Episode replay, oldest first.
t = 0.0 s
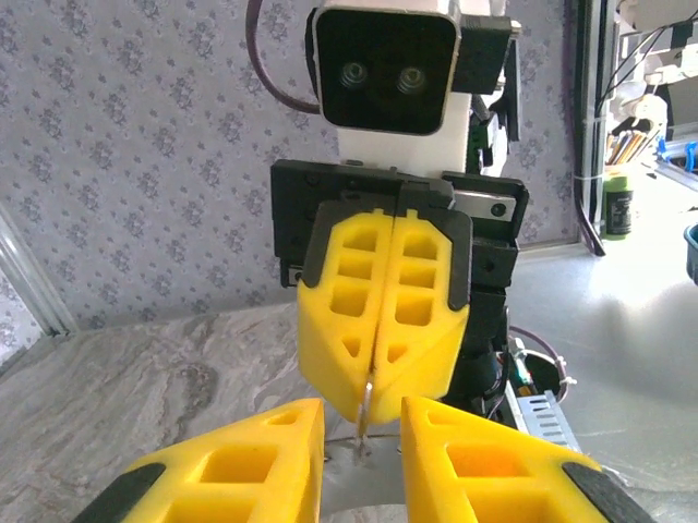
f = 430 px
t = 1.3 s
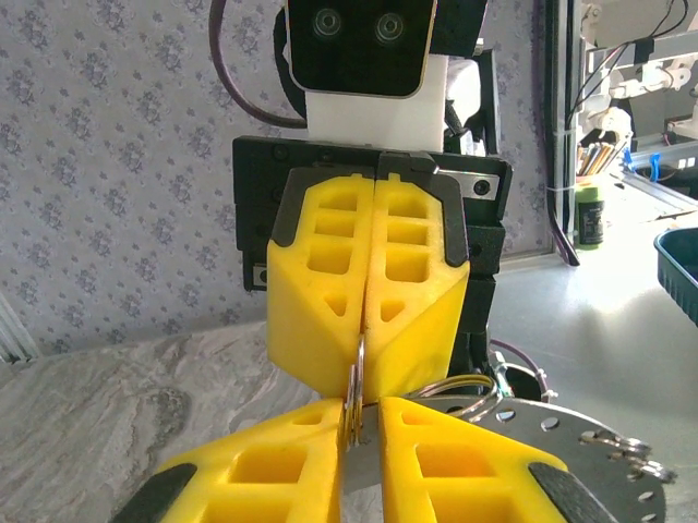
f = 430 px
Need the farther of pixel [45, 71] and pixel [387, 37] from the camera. pixel [45, 71]
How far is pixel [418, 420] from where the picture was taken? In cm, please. around 7.9 centimeters
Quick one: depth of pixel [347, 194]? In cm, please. around 12.4 centimeters
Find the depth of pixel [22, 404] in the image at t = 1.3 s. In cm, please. around 63.8 centimeters
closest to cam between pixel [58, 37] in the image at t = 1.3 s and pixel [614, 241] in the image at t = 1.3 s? pixel [58, 37] in the image at t = 1.3 s
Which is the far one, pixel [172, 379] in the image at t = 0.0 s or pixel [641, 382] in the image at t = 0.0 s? pixel [172, 379] in the image at t = 0.0 s
